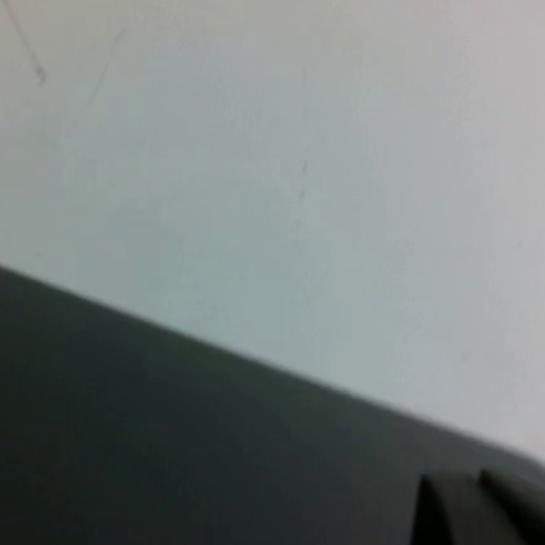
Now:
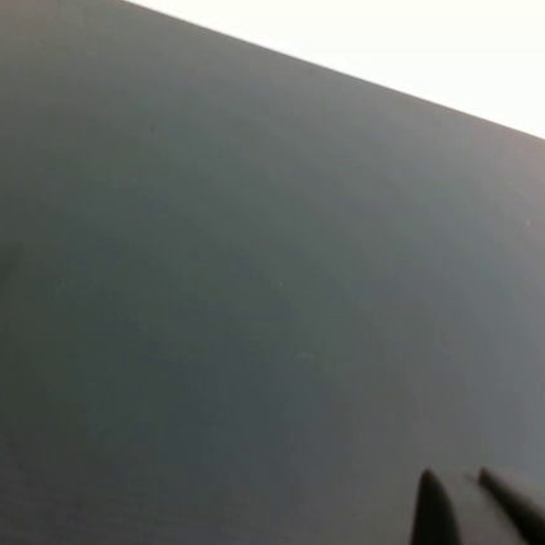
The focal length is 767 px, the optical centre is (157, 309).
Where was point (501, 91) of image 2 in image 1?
[336, 348]
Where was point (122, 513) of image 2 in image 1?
out of view
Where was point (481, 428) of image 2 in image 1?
out of view
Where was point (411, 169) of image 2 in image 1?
[260, 422]
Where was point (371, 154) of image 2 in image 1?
[223, 408]
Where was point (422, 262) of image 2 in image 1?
[268, 518]
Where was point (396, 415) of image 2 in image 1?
out of view
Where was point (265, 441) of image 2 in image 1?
out of view
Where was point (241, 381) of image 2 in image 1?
out of view
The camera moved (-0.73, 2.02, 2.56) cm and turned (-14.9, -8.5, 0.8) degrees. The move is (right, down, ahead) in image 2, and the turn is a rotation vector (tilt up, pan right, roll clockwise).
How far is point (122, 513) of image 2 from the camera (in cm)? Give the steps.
In image 1: out of view, so can't triangulate
Depth by eye ≈ 18.5 cm
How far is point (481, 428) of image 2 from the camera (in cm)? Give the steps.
In image 1: out of view, so can't triangulate
Depth by eye ≈ 24.9 cm
